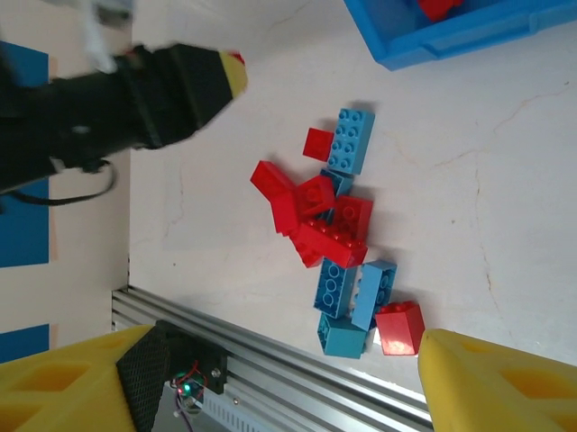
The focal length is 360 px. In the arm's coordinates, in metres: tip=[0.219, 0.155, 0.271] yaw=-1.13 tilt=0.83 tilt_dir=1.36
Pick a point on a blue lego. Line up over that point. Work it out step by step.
Blue lego: pixel (375, 285)
Where the gripper would land: (499, 257)
Gap right in the picture ~ -0.097 m
Gap up in the picture ~ -0.032 m
Picture right, in the arm's axes = (cos(yaw), sin(yaw)) = (cos(-1.13), sin(-1.13)) = (0.427, -0.904)
Picture up, in the arm's axes = (-sin(yaw), cos(yaw)) = (0.904, 0.427)
Move = gap right * picture right + gap up * picture up = -0.097 * (0.427, -0.904) + (-0.032) * (0.904, 0.427) = (-0.070, 0.074) m
Goal = tip + move = (0.219, 0.155) + (-0.070, 0.074) = (0.149, 0.229) m
Length of the move = sqrt((-0.070)**2 + 0.074**2) = 0.102 m
Lined up to begin with (within 0.02 m)? 0.102 >= 0.02, so no
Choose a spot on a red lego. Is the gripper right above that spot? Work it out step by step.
Red lego: pixel (399, 319)
Where the gripper would land: (499, 257)
Gap right in the picture ~ -0.072 m
Gap up in the picture ~ -0.059 m
Picture right, in the arm's axes = (cos(yaw), sin(yaw)) = (cos(-1.13), sin(-1.13)) = (0.427, -0.904)
Picture up, in the arm's axes = (-sin(yaw), cos(yaw)) = (0.904, 0.427)
Move = gap right * picture right + gap up * picture up = -0.072 * (0.427, -0.904) + (-0.059) * (0.904, 0.427) = (-0.084, 0.040) m
Goal = tip + move = (0.219, 0.155) + (-0.084, 0.040) = (0.135, 0.195) m
Length of the move = sqrt((-0.084)**2 + 0.040**2) = 0.093 m
Lined up (within 0.02 m)? 0.093 >= 0.02, so no
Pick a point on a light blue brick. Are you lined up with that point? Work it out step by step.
Light blue brick: pixel (335, 279)
Where the gripper would land: (499, 257)
Gap right in the picture ~ -0.150 m
Gap up in the picture ~ -0.034 m
Picture right, in the arm's axes = (cos(yaw), sin(yaw)) = (cos(-1.13), sin(-1.13)) = (0.427, -0.904)
Picture up, in the arm's axes = (-sin(yaw), cos(yaw)) = (0.904, 0.427)
Move = gap right * picture right + gap up * picture up = -0.150 * (0.427, -0.904) + (-0.034) * (0.904, 0.427) = (-0.095, 0.121) m
Goal = tip + move = (0.219, 0.155) + (-0.095, 0.121) = (0.124, 0.276) m
Length of the move = sqrt((-0.095)**2 + 0.121**2) = 0.154 m
Lined up (within 0.02 m)? 0.154 >= 0.02, so no
